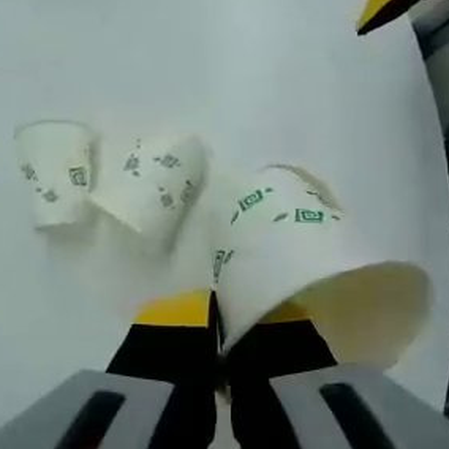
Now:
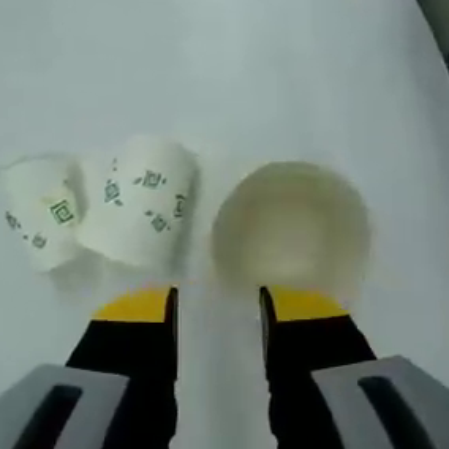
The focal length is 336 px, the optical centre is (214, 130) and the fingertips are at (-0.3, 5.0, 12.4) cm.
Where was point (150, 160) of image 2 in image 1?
[172, 145]
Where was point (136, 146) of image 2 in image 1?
[158, 131]
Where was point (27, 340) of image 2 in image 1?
[9, 297]
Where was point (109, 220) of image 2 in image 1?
[125, 188]
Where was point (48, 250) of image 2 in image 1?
[56, 206]
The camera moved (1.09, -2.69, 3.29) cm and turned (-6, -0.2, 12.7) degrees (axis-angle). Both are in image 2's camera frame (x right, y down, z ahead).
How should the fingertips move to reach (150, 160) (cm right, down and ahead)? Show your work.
Same point in image 1: (172, 145)
Lens distortion: small
With the camera's turn undone = (172, 145) rotated by (6, 0.2, -12.7) degrees = (174, 119)
Parallax in y = 119 - 160 = -41 px
Pixels from centre = 119 - 130 = -11 px
Depth = (focal length * move down - pixels from centre * move ahead) / parallax = (336 * (-2.69) - (-11) * 3.29) / (-41) = (-903.84 - (-36.19)) / (-41) = -867.65 / (-41) = 21.2 cm
Right of the camera = (x - centre x) * depth / focal length = (150 - 214) * 21.2 / 336 = -4.0 cm
Down from the camera = (y - centre y) * depth / focal length = (160 - 130) * 21.2 / 336 = 1.9 cm
From the fingertips = (right, down, depth) - fingertips = (-4.0, 1.9, 21.2) - (-0.3, 5.0, 12.4) = (-3.7, -3.1, 8.8) cm
Between the fingers? no
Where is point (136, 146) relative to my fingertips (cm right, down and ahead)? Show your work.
Same point in image 1: (158, 131)
Lens distortion: small
With the camera's turn undone = (158, 131) rotated by (6, 0.2, -12.7) degrees = (157, 108)
Parallax in y = 108 - 146 = -38 px
Pixels from centre = 108 - 130 = -22 px
Depth = (focal length * move down - pixels from centre * move ahead) / parallax = (336 * (-2.69) - (-22) * 3.29) / (-38) = (-903.84 - (-72.38)) / (-38) = -831.46 / (-38) = 21.9 cm
Right of the camera = (x - centre x) * depth / focal length = (136 - 214) * 21.9 / 336 = -5.1 cm
Down from the camera = (y - centre y) * depth / focal length = (146 - 130) * 21.9 / 336 = 1.0 cm
From the fingertips = (right, down, depth) - fingertips = (-5.1, 1.0, 21.9) - (-0.3, 5.0, 12.4) = (-4.8, -4.0, 9.5) cm
Between the fingers? no
